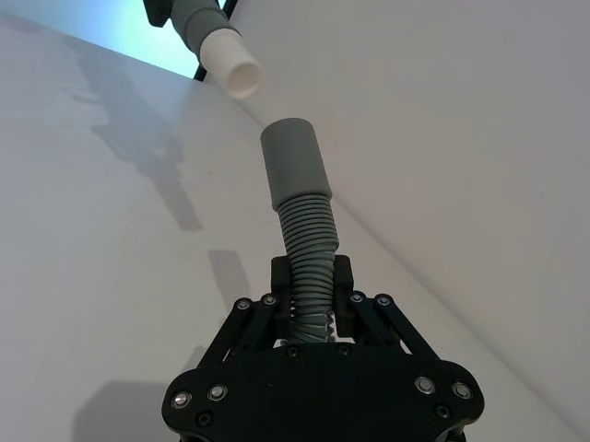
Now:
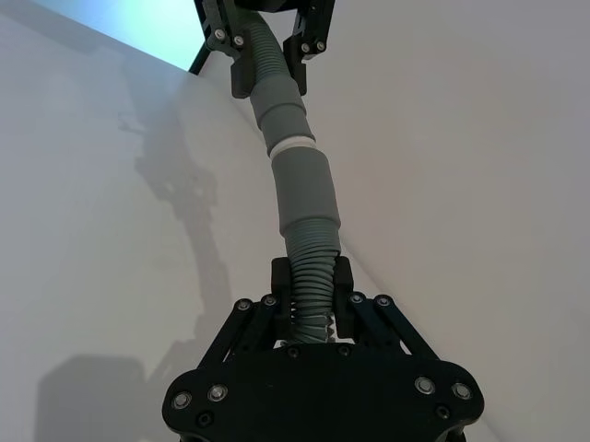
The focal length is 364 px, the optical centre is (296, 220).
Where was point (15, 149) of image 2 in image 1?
[27, 156]
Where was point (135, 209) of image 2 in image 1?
[152, 206]
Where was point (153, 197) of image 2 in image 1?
[168, 194]
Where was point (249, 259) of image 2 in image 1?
[271, 249]
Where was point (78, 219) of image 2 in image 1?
[95, 218]
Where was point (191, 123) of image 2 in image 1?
[198, 126]
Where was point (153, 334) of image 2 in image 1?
[181, 325]
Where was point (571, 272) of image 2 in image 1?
out of view
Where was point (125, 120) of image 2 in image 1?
[133, 125]
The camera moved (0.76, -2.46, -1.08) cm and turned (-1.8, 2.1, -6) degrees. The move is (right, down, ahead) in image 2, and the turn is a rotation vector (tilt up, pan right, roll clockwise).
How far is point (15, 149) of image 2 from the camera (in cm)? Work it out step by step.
Same point in image 1: (27, 156)
Lens distortion: small
With the camera's turn undone = (27, 156) rotated by (1.8, -2.1, 6) degrees = (13, 113)
Parallax in y = 113 − 149 = -36 px
Pixels from centre = 113 − 220 = -107 px
Depth = (focal length × move down − pixels from centre × move ahead) ÷ parallax = (364 × (-2.46) − (-107) × (-1.08)) ÷ (-36) = (-895.44 − 115.56) ÷ (-36) = -1011 ÷ (-36) = 28.1 cm
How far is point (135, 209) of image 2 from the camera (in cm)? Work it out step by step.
Same point in image 1: (152, 206)
Lens distortion: small
With the camera's turn undone = (152, 206) rotated by (1.8, -2.1, 6) degrees = (139, 178)
Parallax in y = 178 − 209 = -31 px
Pixels from centre = 178 − 220 = -42 px
Depth = (focal length × move down − pixels from centre × move ahead) ÷ parallax = (364 × (-2.46) − (-42) × (-1.08)) ÷ (-31) = (-895.44 − 45.36) ÷ (-31) = -940.8 ÷ (-31) = 30.3 cm
